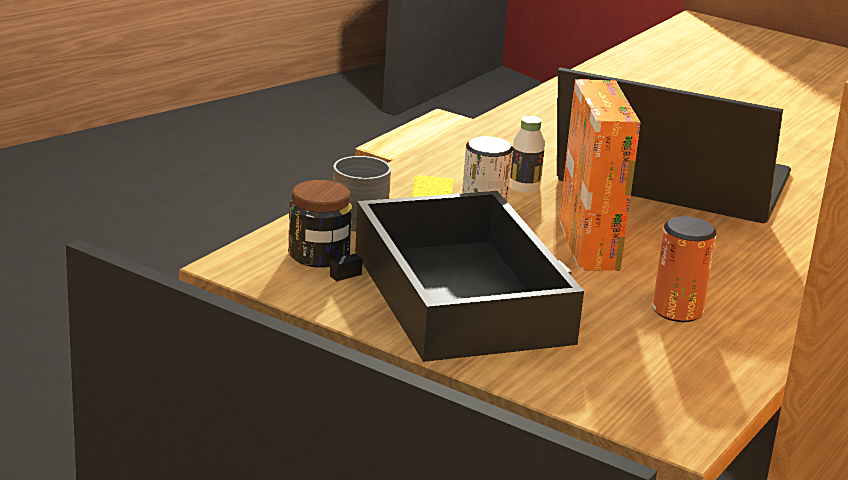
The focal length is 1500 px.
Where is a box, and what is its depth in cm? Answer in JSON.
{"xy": [598, 174], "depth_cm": 197.0}
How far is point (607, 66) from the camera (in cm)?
280.6
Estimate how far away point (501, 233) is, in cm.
203.6
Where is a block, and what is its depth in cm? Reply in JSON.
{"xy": [346, 267], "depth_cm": 195.7}
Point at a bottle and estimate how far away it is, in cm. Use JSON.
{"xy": [527, 156], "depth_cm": 223.0}
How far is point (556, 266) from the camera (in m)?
1.869
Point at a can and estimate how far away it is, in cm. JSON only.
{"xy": [684, 269], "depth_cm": 187.9}
